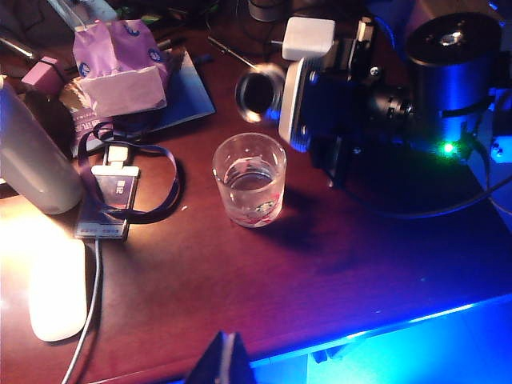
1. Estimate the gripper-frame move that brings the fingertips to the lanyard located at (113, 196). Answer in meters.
0.185 m to the left, 0.150 m down and 0.338 m forward
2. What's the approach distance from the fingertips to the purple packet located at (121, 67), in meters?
0.413 m
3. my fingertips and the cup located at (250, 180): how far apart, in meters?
0.354 m
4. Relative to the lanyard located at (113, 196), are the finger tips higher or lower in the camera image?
lower
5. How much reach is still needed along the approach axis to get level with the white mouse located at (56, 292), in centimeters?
23.0 cm
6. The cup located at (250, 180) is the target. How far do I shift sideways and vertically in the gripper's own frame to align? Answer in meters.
0.010 m to the left and 0.123 m down
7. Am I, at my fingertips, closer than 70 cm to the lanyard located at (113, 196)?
yes
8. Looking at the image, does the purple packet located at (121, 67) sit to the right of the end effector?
no
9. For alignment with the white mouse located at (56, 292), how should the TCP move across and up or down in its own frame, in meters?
0.218 m to the left and 0.209 m down
